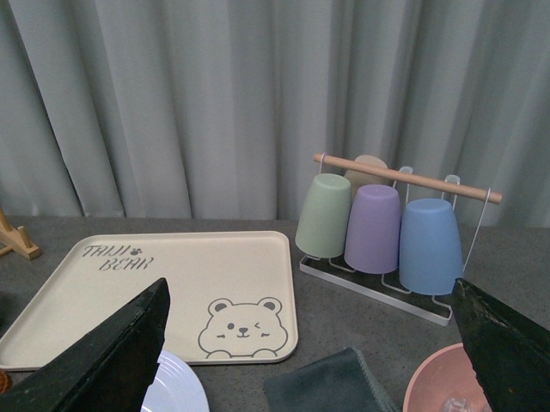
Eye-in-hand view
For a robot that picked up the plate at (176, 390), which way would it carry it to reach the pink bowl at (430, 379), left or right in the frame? right
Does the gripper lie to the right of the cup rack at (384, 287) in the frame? no
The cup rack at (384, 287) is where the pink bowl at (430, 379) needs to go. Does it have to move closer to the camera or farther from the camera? farther
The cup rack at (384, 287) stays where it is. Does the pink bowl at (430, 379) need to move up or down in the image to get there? up
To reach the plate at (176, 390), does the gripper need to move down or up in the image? down
